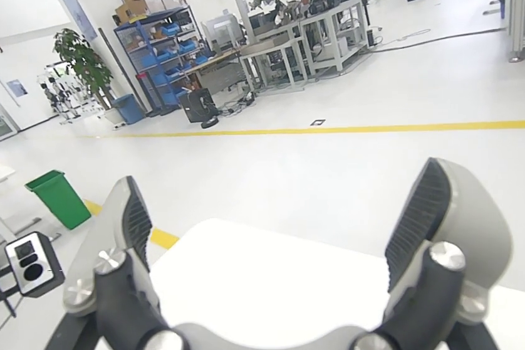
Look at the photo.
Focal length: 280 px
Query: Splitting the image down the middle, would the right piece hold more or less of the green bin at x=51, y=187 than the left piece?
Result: less
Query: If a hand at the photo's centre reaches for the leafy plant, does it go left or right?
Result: left
